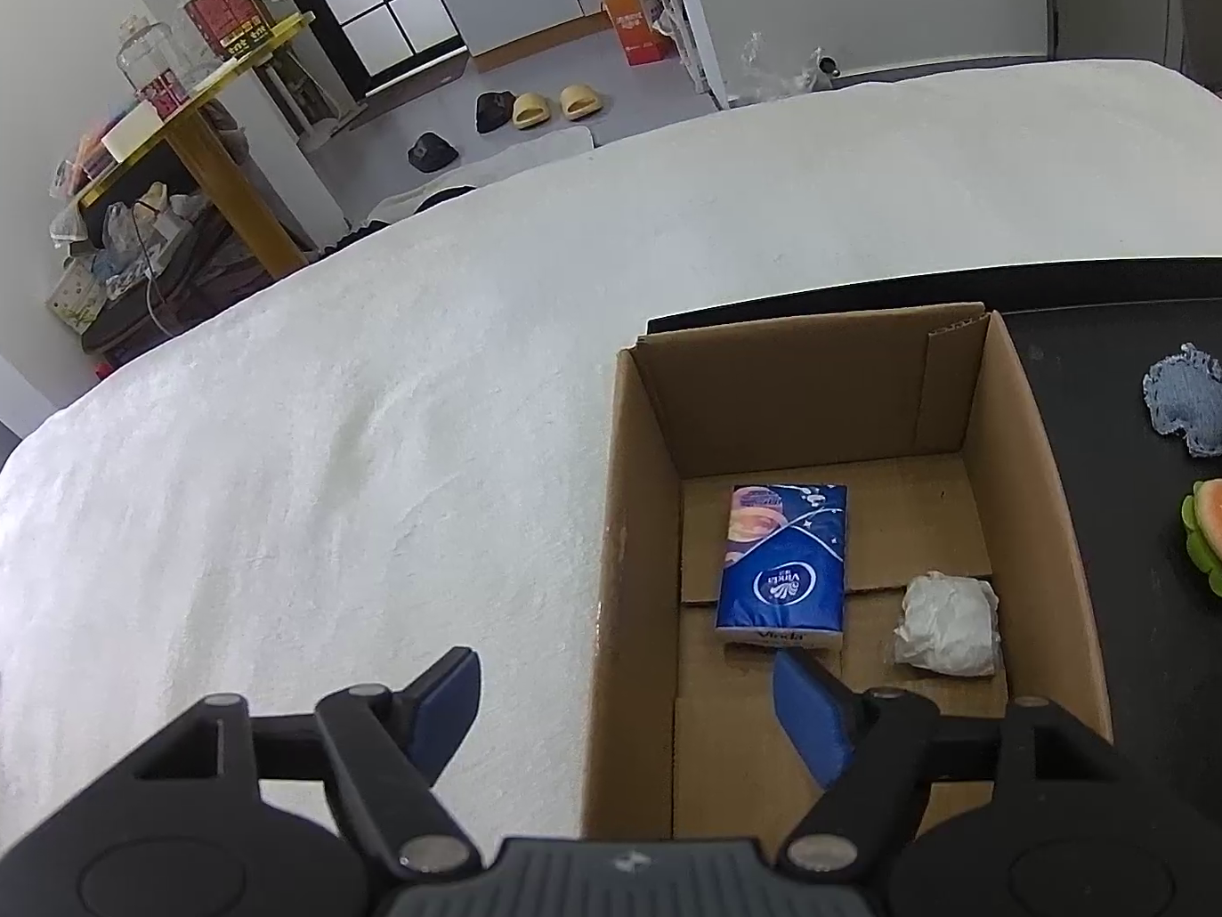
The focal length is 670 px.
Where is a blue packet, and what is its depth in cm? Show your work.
Position in the image: (781, 577)
Edge pixels: (724, 563), (844, 566)
Size in the image = √((844 - 724)² + (566 - 563)²) = 120 px
Physical size ≈ 5.0 cm
Distance = focal length × physical size / size in the image = 670 × 5.0 / 120 = 27.9 cm
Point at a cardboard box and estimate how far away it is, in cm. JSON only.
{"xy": [643, 46], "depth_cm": 173.7}
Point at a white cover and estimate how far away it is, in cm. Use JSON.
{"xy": [357, 476], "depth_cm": 45.2}
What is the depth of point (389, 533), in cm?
41.0
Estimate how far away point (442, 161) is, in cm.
177.1
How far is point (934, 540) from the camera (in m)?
0.276
